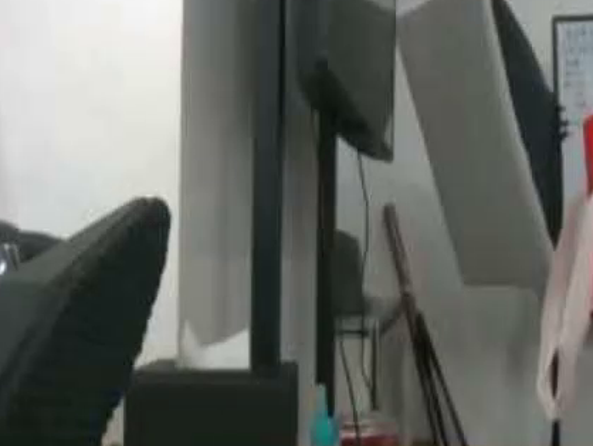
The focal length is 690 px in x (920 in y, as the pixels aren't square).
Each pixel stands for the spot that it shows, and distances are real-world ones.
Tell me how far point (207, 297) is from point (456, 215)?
1.204 metres

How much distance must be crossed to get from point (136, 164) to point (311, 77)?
275mm

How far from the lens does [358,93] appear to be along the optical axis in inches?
47.03

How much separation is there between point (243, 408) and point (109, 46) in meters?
0.455

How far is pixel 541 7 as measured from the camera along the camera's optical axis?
2.949 metres

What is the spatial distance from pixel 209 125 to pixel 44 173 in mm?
241

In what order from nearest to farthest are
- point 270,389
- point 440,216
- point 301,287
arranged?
point 270,389 < point 301,287 < point 440,216

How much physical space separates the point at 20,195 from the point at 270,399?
1.518 feet

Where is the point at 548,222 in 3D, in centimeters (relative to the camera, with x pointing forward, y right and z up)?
(182.3, 69.7, -0.1)

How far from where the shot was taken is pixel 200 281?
3.562ft

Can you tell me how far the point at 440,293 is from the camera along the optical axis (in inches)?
122.40

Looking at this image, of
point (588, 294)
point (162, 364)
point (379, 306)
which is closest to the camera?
point (588, 294)

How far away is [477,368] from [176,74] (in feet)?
7.732

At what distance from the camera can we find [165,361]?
982 millimetres

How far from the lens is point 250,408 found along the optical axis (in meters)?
0.869

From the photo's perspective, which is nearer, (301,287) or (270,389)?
(270,389)

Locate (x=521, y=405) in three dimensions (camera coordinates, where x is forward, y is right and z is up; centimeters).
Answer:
(299.9, 101.9, -62.2)

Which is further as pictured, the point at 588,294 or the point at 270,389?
the point at 270,389

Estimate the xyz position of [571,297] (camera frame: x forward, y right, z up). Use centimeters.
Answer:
(43.8, 18.3, -3.8)

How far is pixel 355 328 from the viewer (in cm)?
202.3

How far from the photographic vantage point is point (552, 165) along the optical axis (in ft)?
6.326

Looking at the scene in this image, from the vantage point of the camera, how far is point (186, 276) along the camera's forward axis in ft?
3.419
